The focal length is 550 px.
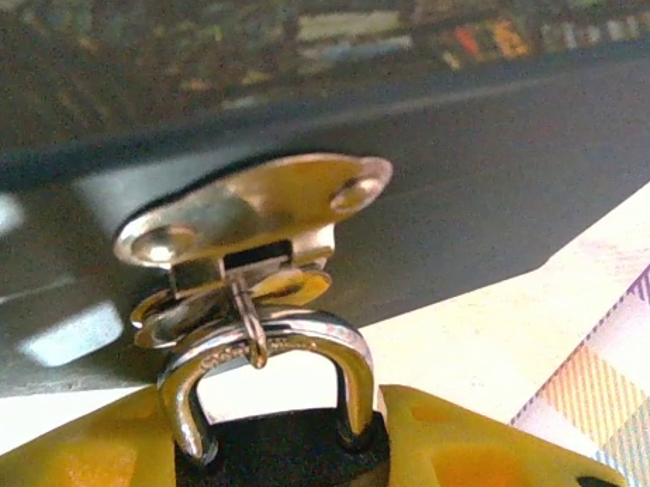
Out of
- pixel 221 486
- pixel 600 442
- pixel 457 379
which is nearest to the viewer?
pixel 221 486

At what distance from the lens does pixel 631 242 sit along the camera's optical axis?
0.583 meters

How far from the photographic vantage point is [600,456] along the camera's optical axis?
70.7 centimetres

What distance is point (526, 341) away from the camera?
573 millimetres

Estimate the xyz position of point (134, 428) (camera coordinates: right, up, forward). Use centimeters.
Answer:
(-2.6, -2.5, 7.5)

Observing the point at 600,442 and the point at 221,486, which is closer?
the point at 221,486

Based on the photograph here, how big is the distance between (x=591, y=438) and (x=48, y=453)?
77.0cm

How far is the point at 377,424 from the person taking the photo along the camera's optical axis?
0.081 metres

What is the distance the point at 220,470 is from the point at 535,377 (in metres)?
0.659

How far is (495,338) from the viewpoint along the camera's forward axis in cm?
52.0

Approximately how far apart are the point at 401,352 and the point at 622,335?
0.429 metres

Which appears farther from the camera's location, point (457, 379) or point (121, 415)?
point (457, 379)

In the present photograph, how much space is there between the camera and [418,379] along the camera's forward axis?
1.560 feet

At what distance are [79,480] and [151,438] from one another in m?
0.010

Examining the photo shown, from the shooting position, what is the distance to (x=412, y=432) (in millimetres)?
76

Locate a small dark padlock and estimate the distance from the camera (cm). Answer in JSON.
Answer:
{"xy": [268, 473], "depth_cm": 7.6}

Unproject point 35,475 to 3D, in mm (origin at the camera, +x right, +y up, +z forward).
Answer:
(-34, -27, 64)

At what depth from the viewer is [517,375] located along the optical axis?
2.043 ft
